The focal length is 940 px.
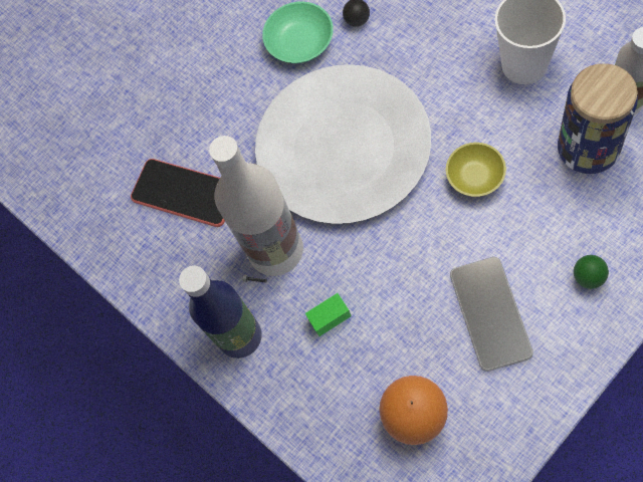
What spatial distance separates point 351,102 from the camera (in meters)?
1.327

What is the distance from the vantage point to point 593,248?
120.6cm

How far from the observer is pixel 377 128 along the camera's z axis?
130.7 centimetres

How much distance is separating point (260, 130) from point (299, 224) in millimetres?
149

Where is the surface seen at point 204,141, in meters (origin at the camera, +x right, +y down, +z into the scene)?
(-0.167, -0.142, 1.342)

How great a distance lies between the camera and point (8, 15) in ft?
4.827

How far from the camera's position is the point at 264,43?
53.43 inches

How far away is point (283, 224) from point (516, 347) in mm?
327

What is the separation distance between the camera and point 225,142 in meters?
0.991

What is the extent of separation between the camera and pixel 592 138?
3.760 feet

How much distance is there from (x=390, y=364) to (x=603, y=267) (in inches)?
11.39

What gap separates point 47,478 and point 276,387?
93.0 centimetres

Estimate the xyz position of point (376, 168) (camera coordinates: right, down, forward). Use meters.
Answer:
(0.075, -0.100, 1.285)

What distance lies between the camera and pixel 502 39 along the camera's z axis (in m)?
1.212

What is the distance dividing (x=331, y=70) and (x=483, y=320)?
0.419 meters

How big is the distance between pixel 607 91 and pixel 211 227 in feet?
1.787

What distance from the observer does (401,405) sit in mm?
1093

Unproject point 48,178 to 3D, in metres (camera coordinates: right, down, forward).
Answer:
(-0.392, -0.090, 1.355)
